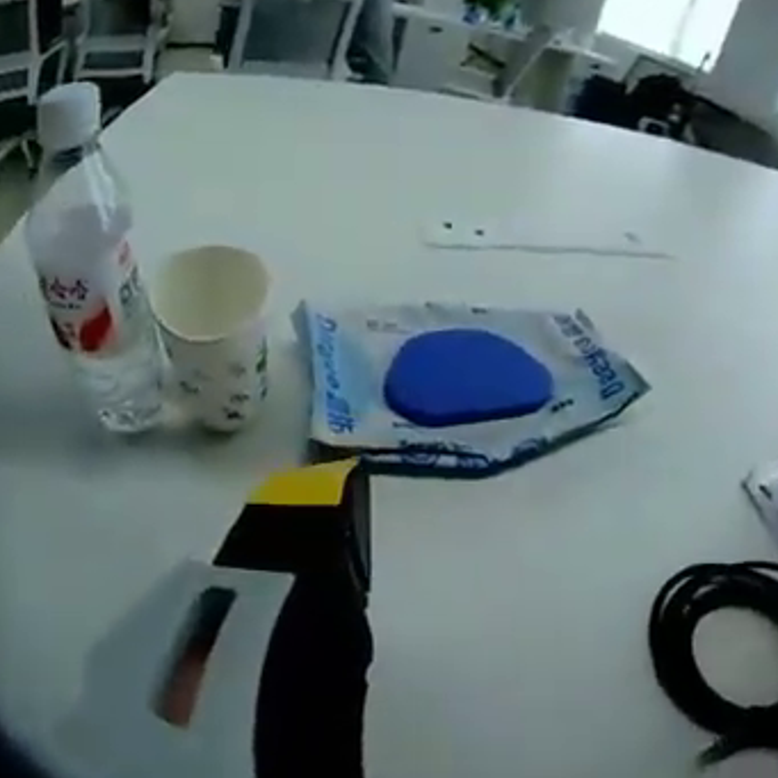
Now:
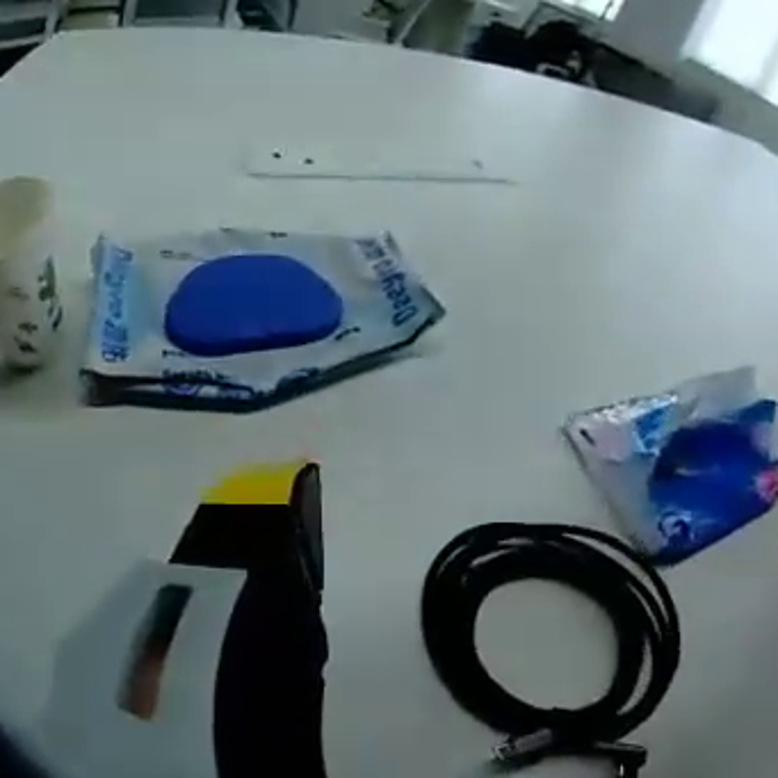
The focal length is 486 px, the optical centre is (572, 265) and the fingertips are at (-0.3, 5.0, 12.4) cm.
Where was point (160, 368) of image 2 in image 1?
[396, 439]
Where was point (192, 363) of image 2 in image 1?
[424, 435]
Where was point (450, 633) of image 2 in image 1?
[674, 653]
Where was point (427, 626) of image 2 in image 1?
[658, 649]
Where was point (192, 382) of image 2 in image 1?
[429, 452]
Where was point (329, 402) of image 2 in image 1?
[552, 467]
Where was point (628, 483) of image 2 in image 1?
out of view
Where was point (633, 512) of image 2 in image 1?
out of view
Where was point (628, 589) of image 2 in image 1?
out of view
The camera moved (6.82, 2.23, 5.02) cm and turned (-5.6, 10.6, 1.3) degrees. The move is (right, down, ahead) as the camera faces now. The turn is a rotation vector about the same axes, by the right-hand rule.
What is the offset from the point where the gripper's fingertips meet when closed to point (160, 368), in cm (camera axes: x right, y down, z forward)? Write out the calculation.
Same point in image 1: (396, 439)
Lens distortion: too large to triangulate
Depth by eye: about 16.9 cm
Right of the camera: about -20.1 cm
Down from the camera: about 5.0 cm
Offset = (right, down, depth) - fingertips = (-20.1, 5.0, 16.9) - (-0.3, 5.0, 12.4) = (-19.8, 0.0, 4.5) cm
Between the fingers? no
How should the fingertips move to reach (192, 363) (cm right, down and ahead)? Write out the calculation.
Same point in image 1: (424, 435)
Lens distortion: too large to triangulate
Depth by eye: about 18.8 cm
Right of the camera: about -19.4 cm
Down from the camera: about 5.0 cm
Offset = (right, down, depth) - fingertips = (-19.4, 5.0, 18.8) - (-0.3, 5.0, 12.4) = (-19.1, 0.0, 6.4) cm
Between the fingers? no
